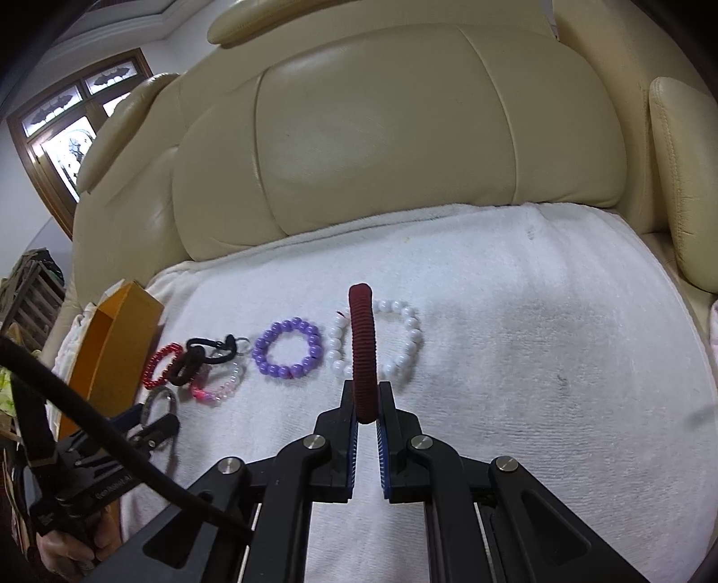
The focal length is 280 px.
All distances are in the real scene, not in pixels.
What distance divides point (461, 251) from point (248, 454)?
0.228 meters

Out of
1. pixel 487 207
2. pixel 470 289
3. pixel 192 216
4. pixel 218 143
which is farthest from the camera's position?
pixel 192 216

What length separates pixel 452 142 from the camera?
0.226 metres

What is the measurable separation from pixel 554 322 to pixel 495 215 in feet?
0.415

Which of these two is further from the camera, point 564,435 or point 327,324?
point 327,324

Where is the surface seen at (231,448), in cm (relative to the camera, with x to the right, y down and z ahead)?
(-9.4, 9.5, 16.6)

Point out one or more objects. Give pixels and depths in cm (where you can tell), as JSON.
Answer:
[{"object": "white bead bracelet", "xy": [409, 347]}, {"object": "black cable", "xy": [112, 440]}, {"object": "purple bead bracelet", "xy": [287, 354]}, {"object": "cream leather sofa", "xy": [404, 135], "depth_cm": 23.2}, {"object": "dark red ring bangle", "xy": [362, 345]}]

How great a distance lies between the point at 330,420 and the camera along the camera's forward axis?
8.9 cm

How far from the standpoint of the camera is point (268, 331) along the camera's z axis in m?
0.218

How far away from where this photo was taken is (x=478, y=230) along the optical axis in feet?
0.755

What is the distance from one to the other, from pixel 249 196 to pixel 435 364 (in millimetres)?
285

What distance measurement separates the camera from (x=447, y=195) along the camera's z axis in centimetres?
25.6

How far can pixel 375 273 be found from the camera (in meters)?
0.234

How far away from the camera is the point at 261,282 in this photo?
0.924 ft

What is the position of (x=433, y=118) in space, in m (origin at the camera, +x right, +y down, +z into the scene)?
(0.070, -0.199, 0.218)

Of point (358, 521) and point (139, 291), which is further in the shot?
point (139, 291)

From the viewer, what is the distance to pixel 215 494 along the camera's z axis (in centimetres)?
5.0

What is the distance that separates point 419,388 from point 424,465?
0.093 meters
